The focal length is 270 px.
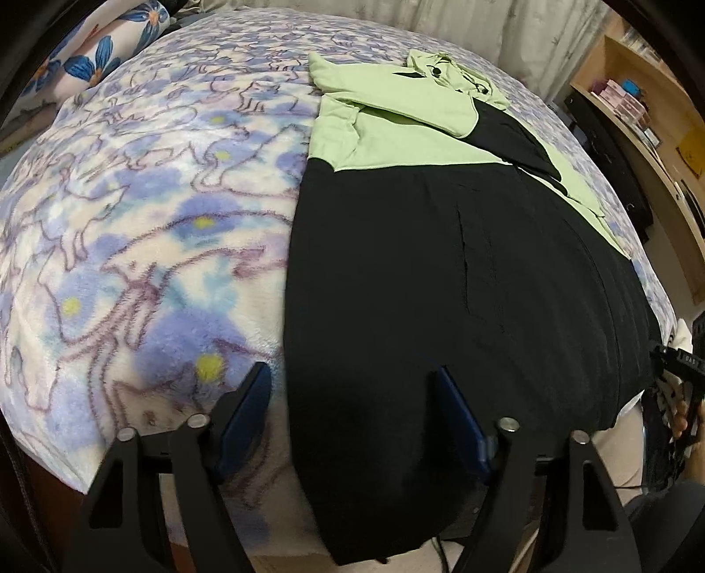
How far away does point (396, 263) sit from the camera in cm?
14.5

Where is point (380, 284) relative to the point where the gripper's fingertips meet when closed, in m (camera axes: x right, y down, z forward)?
(0.015, -0.042, 0.004)

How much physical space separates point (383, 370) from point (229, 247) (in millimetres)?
99

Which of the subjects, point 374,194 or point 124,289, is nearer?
point 124,289

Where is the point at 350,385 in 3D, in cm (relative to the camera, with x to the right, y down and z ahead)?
(0.0, 3.5, 10.8)

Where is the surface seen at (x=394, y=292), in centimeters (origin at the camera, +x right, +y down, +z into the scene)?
(2.2, -0.3, 13.5)

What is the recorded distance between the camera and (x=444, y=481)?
0.303 feet

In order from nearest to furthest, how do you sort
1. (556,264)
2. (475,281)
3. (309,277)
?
(309,277) < (475,281) < (556,264)

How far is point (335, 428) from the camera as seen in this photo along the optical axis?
0.325 ft

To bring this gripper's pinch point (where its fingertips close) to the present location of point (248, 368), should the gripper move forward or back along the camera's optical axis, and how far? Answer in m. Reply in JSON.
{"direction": "back", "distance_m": 0.027}

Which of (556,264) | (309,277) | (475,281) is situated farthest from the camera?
(556,264)

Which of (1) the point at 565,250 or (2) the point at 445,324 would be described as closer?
(2) the point at 445,324

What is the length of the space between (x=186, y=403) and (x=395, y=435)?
0.088 metres

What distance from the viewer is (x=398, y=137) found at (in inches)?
8.99

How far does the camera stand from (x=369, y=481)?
3.54 inches

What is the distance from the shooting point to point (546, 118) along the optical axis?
1.990 ft

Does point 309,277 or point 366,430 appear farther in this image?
point 309,277

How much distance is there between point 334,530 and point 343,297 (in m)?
0.104

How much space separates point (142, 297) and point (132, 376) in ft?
0.122

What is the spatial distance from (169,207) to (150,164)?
0.230 feet

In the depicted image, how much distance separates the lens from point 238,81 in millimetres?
248

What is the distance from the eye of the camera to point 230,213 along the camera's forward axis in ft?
0.490

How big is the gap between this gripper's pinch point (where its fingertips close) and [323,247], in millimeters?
63

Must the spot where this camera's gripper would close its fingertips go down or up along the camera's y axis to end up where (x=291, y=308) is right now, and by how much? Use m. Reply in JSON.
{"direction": "up", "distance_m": 0.031}

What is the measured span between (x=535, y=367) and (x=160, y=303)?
8.17 inches

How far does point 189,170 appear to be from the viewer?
160mm

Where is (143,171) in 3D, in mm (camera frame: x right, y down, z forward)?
(-162, -100, 148)
